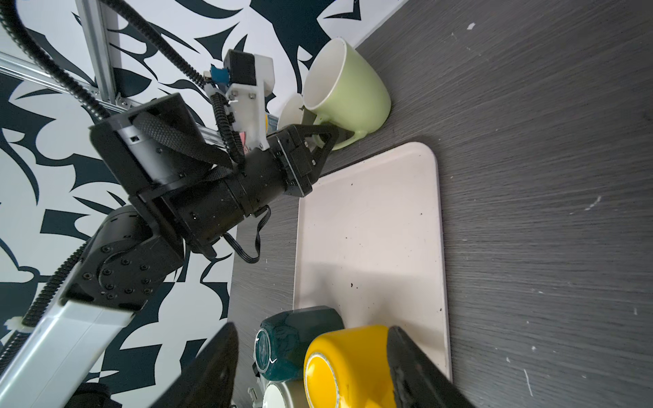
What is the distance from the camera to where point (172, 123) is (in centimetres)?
18.6

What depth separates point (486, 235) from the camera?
216mm

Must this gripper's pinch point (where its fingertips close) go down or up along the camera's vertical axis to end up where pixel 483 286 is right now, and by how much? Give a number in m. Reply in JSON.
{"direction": "down", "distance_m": 0.019}

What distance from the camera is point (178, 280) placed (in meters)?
0.718

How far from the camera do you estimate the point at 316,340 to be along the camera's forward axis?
0.243 m

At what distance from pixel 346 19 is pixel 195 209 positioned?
0.413 metres

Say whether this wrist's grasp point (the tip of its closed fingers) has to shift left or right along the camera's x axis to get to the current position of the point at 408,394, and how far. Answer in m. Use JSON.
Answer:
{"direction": "right", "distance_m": 0.028}

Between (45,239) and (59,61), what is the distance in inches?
15.91

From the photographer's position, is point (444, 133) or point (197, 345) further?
point (197, 345)

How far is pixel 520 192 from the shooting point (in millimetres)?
201

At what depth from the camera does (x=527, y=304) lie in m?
0.186

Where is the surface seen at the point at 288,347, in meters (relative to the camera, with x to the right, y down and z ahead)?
(-0.032, 0.162, 0.281)

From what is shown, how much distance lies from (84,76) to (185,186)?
681 millimetres

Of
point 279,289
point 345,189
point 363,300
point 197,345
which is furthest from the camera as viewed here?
point 197,345

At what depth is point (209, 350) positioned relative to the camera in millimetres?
82

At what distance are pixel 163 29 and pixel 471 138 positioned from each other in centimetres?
58.1

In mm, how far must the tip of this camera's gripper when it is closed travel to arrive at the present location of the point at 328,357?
150

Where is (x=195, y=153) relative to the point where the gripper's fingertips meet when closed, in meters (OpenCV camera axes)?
(-0.101, -0.092, 0.098)

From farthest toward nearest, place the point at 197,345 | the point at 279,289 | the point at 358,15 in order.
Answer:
the point at 197,345 → the point at 279,289 → the point at 358,15

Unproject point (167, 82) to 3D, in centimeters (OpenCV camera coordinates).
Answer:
(-38.3, -30.0, 59.8)

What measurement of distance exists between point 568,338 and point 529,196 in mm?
102

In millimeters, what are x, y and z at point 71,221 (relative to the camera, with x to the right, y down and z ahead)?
(-628, 38, 590)

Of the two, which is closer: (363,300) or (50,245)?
(363,300)

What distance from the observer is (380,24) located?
0.390m

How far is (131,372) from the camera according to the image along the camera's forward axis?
626 millimetres

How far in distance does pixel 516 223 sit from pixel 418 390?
8.01 inches

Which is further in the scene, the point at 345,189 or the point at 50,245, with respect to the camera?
the point at 50,245
